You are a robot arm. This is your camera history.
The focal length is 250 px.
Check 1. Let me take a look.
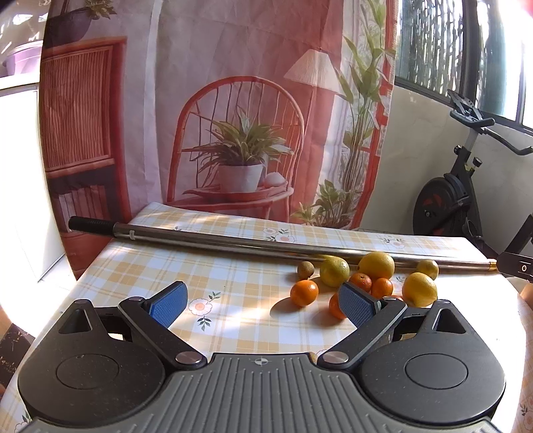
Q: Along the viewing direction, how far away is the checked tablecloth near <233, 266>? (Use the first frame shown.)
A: approx. 39.6 centimetres
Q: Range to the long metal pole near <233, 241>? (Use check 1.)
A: approx. 41.6 centimetres
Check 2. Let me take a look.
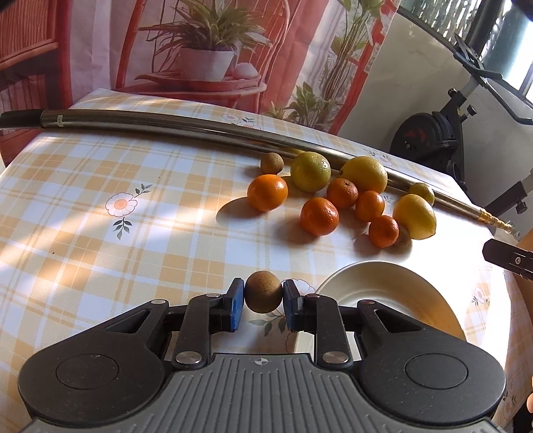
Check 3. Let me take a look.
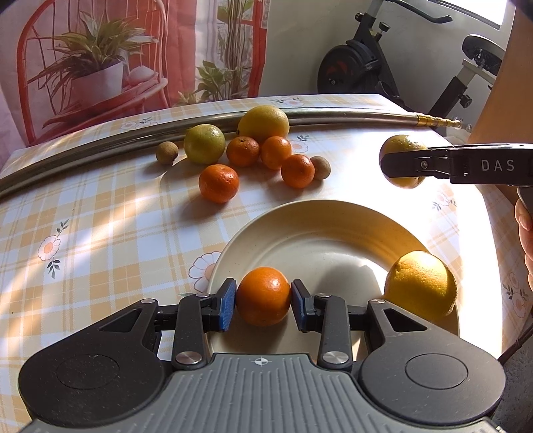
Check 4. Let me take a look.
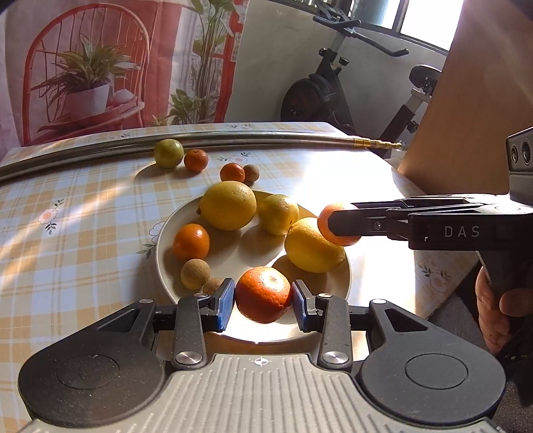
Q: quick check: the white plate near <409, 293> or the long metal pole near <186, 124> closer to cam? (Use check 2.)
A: the white plate
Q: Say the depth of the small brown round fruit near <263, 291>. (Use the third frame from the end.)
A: approx. 13.5 centimetres
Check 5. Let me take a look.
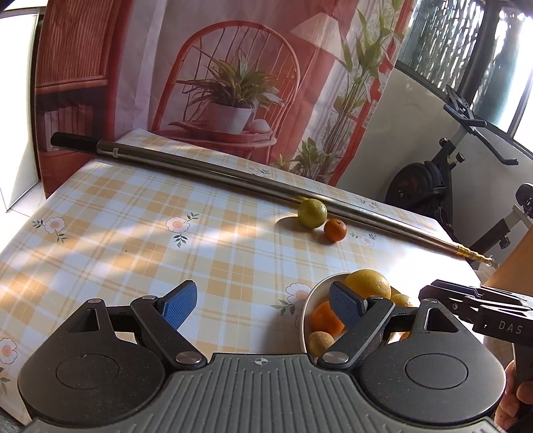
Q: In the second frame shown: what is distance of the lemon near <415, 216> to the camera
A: approx. 26.0 centimetres
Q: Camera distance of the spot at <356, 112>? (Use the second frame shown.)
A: approx. 128.0 centimetres
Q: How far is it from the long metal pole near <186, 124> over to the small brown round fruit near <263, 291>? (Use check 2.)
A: approx. 23.8 centimetres
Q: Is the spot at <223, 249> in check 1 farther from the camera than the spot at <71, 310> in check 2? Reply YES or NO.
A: YES
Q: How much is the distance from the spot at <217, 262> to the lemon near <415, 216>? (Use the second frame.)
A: approx. 23.2 centimetres
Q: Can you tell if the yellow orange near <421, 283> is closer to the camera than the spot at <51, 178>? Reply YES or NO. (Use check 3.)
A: YES
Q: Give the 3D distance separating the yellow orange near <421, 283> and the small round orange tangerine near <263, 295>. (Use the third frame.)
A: approx. 10.7 centimetres
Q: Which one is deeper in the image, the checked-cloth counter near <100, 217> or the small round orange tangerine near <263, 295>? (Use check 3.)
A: the checked-cloth counter
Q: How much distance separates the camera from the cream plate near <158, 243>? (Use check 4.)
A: approx. 22.1 centimetres
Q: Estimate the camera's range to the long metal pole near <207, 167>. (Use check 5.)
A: approx. 40.0 centimetres
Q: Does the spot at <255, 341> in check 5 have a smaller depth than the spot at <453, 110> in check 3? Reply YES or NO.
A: YES
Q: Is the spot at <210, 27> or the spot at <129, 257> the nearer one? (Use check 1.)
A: the spot at <129, 257>
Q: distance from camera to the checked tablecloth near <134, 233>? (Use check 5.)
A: approx. 27.3 centimetres
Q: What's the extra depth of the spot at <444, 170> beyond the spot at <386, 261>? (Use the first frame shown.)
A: approx. 95.9 centimetres
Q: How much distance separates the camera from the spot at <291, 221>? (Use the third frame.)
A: approx. 20.7 centimetres
